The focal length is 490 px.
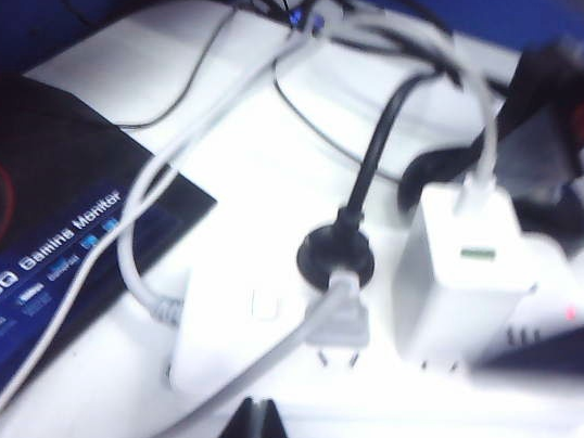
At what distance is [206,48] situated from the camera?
406 millimetres

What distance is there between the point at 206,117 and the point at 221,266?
14.8 centimetres

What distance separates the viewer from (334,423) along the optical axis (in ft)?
0.715

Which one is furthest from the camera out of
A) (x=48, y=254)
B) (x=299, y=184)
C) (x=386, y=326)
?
(x=299, y=184)

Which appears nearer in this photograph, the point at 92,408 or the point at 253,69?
the point at 92,408

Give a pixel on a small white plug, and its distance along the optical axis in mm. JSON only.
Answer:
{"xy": [337, 324], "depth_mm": 206}

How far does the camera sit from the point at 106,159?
1.013ft

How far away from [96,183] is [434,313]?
0.212 meters

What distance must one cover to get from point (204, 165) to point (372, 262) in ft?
0.481

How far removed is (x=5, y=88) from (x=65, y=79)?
0.040 meters

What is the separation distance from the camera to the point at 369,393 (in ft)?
0.647

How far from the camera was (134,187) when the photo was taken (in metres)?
0.294

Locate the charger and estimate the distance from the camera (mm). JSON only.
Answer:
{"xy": [460, 279], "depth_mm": 160}

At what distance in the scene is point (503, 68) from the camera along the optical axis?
0.510 meters

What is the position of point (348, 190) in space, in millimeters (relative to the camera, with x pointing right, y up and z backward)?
(36, 18, -312)

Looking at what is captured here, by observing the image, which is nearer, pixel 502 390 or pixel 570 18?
pixel 502 390

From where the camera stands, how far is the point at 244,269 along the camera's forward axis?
0.759 feet

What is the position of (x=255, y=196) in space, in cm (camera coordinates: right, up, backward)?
(-2.3, 1.4, -30.6)

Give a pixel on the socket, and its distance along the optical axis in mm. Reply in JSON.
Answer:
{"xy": [227, 322], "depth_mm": 211}

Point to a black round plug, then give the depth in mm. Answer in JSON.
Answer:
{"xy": [337, 257], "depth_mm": 213}

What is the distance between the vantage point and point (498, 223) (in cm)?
17.5
